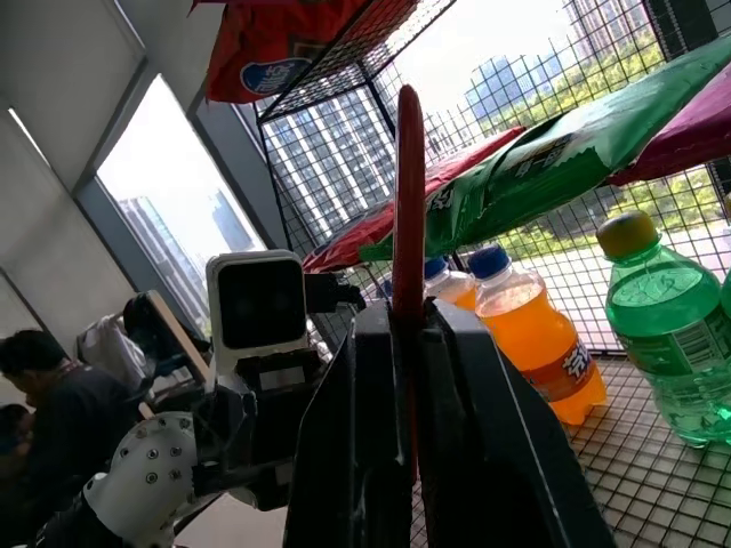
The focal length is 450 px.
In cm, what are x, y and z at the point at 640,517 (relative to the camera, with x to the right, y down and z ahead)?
(16.9, 14.9, 27.0)

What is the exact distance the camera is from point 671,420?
0.294 m

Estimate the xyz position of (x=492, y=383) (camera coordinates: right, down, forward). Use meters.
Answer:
(0.020, 0.016, 0.067)

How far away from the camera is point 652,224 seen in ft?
0.852

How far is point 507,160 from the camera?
193mm

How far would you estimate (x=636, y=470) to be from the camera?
0.988 feet

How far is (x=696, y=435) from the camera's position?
28.5 cm

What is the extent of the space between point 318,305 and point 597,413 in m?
0.268

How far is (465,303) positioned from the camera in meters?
0.426

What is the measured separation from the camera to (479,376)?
0.221 feet

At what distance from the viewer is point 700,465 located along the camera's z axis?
282mm

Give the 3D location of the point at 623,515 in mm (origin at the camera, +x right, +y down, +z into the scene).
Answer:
(163, 151, 277)

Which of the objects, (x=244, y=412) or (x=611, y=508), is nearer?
(x=244, y=412)

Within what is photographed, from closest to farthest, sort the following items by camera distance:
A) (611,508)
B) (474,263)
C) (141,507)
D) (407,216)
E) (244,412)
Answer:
(407,216) → (244,412) → (141,507) → (611,508) → (474,263)

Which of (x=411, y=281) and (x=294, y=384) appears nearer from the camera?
(x=411, y=281)

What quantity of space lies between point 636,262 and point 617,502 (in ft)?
0.514

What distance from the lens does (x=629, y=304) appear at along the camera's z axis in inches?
10.56

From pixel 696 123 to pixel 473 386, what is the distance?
0.102m

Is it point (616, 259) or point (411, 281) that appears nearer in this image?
point (411, 281)

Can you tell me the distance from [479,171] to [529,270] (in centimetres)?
17.2

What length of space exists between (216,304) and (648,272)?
0.240 metres

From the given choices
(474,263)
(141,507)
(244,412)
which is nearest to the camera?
(244,412)

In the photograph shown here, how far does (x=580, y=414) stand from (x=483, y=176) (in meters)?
0.258
